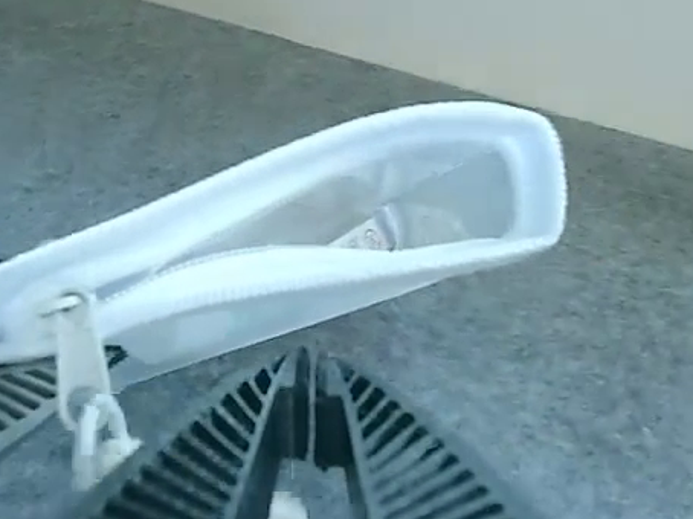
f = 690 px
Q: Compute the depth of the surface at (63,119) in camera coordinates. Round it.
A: 44 centimeters
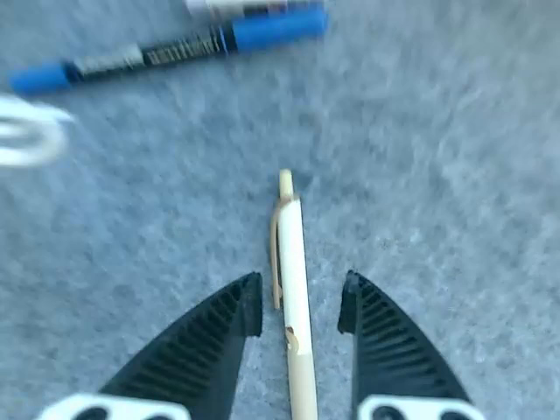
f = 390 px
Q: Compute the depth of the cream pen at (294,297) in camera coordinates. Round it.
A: 16 centimeters
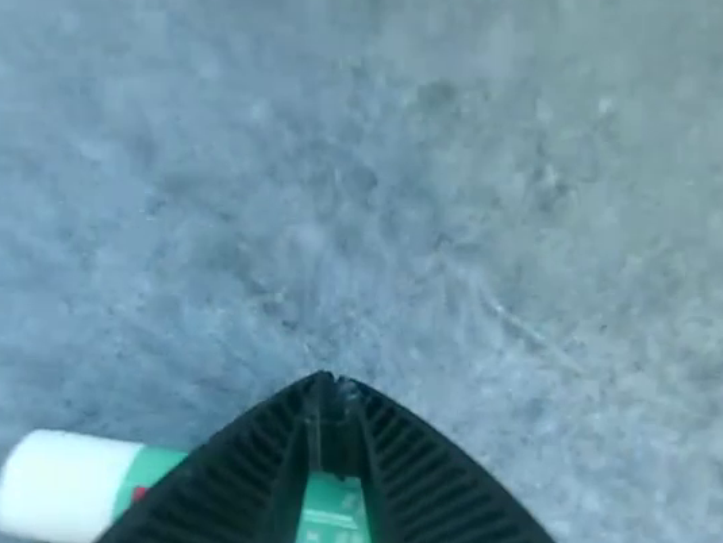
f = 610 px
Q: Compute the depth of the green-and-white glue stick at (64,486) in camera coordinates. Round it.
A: 12 centimeters
